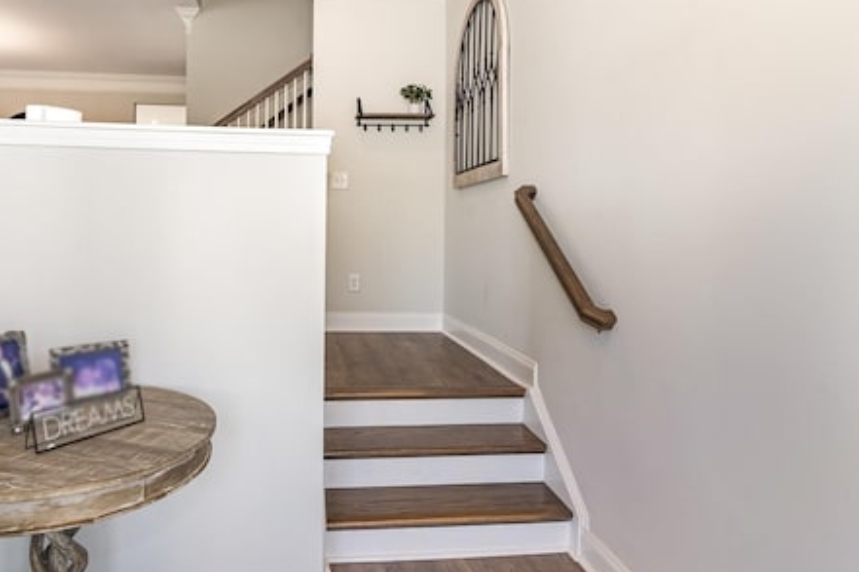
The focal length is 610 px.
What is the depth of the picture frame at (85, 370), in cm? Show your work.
Edge pixels: (50, 368), (129, 355)
Physical span ≈ 17.3 cm
Span in pixels = √((129 − 50)² + (368 − 355)²) = 80 px
Depth = focal length × physical span ÷ span in pixels = 610 × 17.3 ÷ 80 = 131.9 cm
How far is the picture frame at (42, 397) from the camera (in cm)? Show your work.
Edge pixels: (9, 412), (67, 376)
Physical span ≈ 12.9 cm
Span in pixels = √((67 − 9)² + (412 − 376)²) = 68 px
Depth = focal length × physical span ÷ span in pixels = 610 × 12.9 ÷ 68 = 115.7 cm
